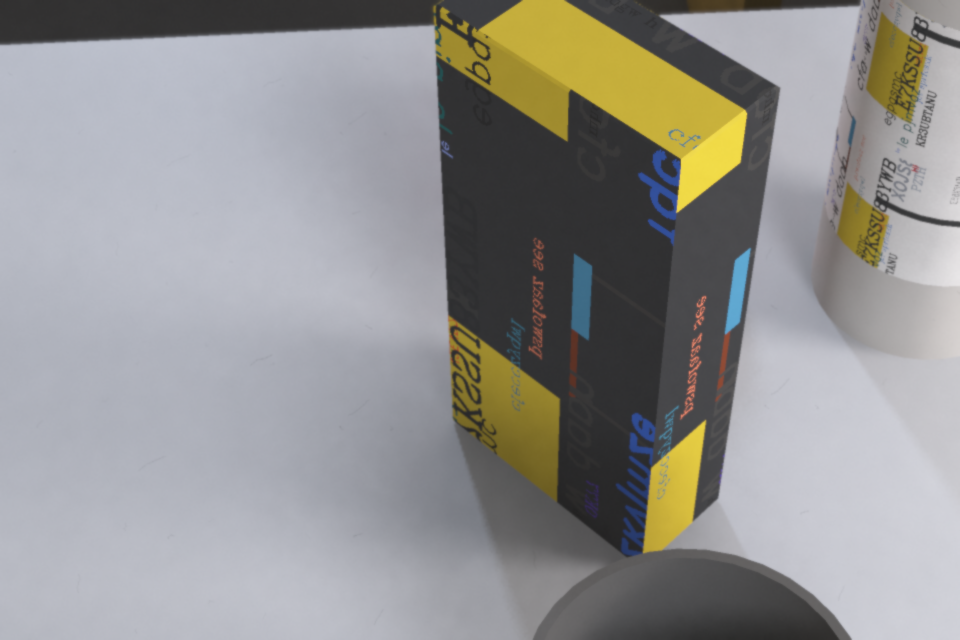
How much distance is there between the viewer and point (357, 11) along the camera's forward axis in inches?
87.75

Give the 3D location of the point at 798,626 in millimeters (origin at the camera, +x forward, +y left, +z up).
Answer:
(482, -87, -84)

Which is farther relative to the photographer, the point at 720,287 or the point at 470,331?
the point at 470,331

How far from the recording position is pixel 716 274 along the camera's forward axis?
0.490 meters

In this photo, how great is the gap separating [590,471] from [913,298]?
0.448 ft

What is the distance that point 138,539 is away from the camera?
0.589 meters

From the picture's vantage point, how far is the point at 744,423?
0.617m

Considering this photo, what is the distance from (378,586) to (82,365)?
0.480 ft

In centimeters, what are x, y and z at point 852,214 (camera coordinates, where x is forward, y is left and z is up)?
(60.5, -12.8, 3.6)

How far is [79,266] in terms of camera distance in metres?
0.671

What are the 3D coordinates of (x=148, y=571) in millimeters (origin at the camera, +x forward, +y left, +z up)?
(581, 110, -83)

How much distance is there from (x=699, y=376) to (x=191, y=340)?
21.1cm

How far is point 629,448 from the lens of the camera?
1.763ft

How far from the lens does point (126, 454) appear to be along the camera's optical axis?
612 millimetres

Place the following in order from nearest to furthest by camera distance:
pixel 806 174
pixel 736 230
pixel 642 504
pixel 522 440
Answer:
1. pixel 736 230
2. pixel 642 504
3. pixel 522 440
4. pixel 806 174

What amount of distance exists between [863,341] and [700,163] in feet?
0.711

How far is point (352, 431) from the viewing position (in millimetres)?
617

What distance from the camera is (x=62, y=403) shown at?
24.70 inches

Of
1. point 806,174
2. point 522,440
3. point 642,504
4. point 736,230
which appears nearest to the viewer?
point 736,230

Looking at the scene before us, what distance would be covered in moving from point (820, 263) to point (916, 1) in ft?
0.455

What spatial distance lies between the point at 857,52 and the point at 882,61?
0.062 ft

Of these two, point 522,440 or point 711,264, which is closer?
point 711,264

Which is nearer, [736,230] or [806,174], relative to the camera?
[736,230]
